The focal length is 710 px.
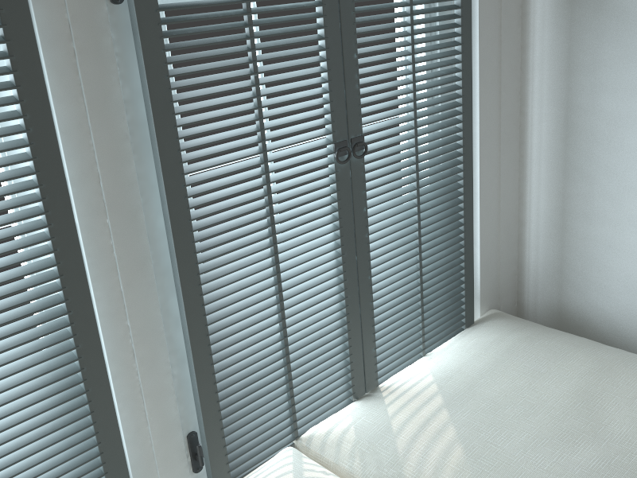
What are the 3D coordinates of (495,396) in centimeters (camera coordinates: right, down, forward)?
(38, 34, 151)

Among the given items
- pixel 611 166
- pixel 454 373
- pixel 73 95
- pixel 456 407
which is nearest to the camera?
pixel 73 95

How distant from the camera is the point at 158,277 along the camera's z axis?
1.25 m

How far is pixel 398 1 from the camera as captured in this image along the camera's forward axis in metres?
1.61

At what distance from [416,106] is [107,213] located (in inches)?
28.9

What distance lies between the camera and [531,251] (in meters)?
1.98

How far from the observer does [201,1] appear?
1151 mm

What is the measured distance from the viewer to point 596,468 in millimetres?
1277

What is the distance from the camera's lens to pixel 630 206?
173 centimetres

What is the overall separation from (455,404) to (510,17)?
0.97 meters

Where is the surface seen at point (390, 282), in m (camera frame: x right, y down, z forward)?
(0.17, 0.10, 1.62)

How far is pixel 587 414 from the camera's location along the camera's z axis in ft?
4.68

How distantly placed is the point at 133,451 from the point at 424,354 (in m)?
0.78

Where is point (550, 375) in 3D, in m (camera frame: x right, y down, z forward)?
(0.52, 0.30, 1.57)

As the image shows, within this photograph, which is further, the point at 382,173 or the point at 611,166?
the point at 611,166

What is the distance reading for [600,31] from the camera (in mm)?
1662

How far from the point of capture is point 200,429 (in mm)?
1327

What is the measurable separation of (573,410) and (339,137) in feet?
2.41

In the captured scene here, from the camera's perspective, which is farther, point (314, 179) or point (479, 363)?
point (479, 363)

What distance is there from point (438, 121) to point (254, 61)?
0.55m

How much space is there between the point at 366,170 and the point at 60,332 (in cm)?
69

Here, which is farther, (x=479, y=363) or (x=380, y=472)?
(x=479, y=363)

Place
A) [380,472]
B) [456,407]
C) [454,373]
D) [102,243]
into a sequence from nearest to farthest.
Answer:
1. [102,243]
2. [380,472]
3. [456,407]
4. [454,373]
